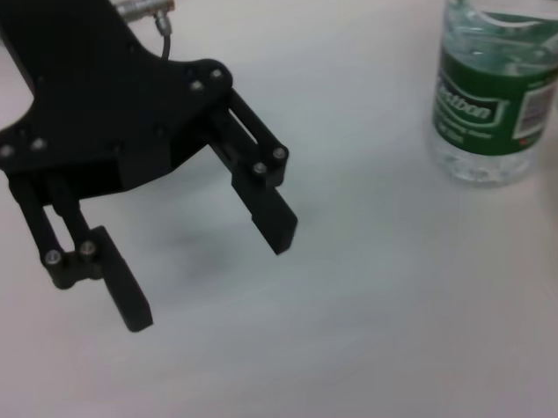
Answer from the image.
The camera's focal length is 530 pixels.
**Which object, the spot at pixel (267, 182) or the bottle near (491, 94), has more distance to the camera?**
bottle near (491, 94)

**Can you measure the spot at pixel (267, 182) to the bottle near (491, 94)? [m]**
0.13

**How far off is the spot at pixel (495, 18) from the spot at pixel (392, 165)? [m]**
0.11

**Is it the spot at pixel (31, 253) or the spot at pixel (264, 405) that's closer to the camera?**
spot at pixel (264, 405)

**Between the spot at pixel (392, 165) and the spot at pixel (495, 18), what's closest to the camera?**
spot at pixel (495, 18)

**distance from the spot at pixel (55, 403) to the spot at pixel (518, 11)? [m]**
0.27

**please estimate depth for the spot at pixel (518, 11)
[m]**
0.22

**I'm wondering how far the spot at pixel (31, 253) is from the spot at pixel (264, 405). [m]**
0.17

